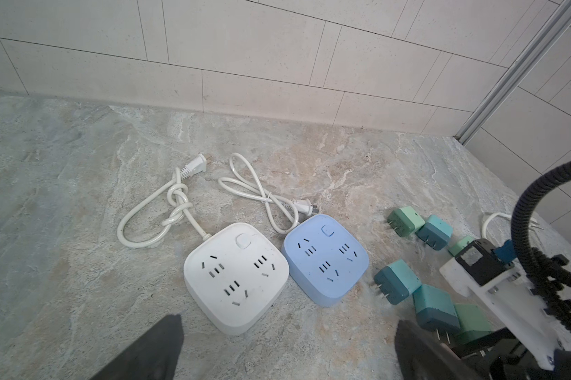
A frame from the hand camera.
**How should the gripper move sideways to line up with the white socket cube seen at [236, 274]: to the left or to the right?**
left

**Would a person carrying the blue socket cube seen at [325, 260] over to the white socket cube seen at [236, 274] have to move it toward the right or the left side of the photo?**
left

